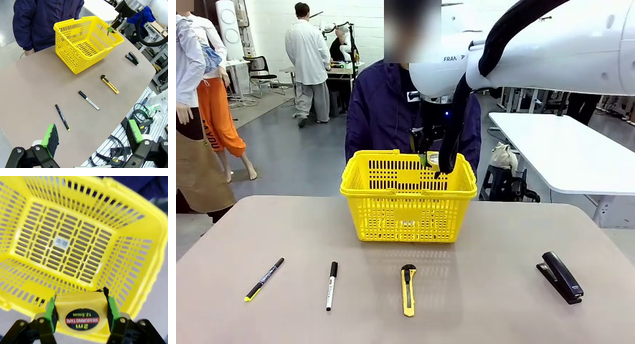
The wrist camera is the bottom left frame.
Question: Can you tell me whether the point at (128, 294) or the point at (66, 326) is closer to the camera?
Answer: The point at (66, 326).

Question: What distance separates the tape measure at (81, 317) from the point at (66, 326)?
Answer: Around 1.9 cm.

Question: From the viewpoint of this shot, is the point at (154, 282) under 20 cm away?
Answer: No.

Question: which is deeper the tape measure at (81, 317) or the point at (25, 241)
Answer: The point at (25, 241).

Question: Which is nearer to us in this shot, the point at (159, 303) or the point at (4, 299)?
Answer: The point at (4, 299).

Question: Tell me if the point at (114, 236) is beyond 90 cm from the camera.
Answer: No.

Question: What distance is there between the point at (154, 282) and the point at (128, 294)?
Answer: Around 20.4 cm.

